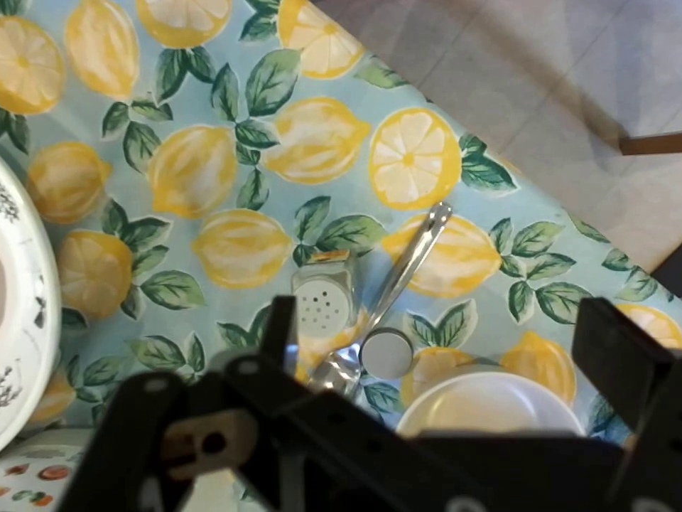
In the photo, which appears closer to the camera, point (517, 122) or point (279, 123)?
point (279, 123)

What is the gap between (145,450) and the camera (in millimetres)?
89

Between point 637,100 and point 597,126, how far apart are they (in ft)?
0.311

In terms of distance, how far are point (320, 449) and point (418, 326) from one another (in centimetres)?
35.7

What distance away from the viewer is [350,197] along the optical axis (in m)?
0.421

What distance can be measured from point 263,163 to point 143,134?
3.93 inches

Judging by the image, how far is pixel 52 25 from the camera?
0.422m

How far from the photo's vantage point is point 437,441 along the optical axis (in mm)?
95

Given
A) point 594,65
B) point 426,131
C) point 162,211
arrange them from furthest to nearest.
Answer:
point 594,65 > point 162,211 > point 426,131

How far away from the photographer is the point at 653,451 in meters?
0.083

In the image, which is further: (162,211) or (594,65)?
(594,65)

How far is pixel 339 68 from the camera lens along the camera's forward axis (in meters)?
0.406

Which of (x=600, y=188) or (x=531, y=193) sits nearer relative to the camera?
(x=531, y=193)

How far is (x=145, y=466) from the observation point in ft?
0.283

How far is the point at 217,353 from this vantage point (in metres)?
0.453

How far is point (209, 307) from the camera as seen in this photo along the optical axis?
1.469 feet

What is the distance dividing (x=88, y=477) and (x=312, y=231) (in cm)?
34.8

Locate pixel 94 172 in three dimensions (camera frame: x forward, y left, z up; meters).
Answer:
(0.437, 0.207, 0.070)

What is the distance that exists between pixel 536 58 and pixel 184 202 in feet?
3.044

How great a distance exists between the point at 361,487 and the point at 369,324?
1.163ft

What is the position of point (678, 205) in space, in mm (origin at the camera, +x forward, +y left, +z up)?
(1119, -723, 108)

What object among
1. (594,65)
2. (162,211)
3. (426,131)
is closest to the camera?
(426,131)

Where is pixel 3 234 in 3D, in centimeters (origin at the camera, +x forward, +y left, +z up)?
(44.2, 28.6, 1.8)
